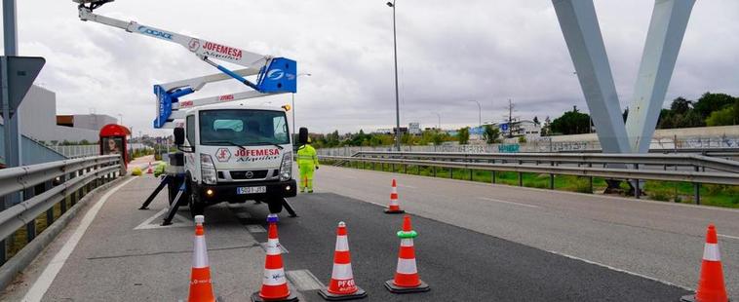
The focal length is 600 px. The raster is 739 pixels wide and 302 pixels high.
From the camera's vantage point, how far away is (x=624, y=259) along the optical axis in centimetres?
727

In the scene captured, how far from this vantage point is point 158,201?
1516 cm

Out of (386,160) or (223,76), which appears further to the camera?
(386,160)

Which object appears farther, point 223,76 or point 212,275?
point 223,76

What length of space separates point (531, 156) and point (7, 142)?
14464 millimetres

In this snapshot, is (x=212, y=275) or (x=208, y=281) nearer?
(x=208, y=281)

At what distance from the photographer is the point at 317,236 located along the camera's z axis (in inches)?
360

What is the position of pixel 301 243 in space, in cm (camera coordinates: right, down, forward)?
(-96, 131, 855)

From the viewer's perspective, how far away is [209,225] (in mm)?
10508

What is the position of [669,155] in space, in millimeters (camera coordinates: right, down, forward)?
(7015, 103, 14078)

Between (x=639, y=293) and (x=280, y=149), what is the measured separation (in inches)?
260

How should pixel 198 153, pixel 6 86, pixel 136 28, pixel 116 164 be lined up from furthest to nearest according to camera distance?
pixel 116 164, pixel 136 28, pixel 198 153, pixel 6 86

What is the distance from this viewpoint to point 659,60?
1678cm

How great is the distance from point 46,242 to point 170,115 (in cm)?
1032

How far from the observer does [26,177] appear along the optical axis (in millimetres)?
7652

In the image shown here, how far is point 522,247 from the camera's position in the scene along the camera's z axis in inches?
315

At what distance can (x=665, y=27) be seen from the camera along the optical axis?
16547 mm

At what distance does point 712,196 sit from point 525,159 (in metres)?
5.62

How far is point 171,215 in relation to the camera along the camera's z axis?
1059 centimetres

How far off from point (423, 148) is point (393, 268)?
41.1m

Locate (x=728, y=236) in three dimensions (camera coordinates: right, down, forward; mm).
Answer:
(5309, 1261, 8891)

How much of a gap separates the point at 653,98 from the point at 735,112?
68131 mm

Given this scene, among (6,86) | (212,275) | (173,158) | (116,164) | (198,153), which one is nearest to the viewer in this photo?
(212,275)
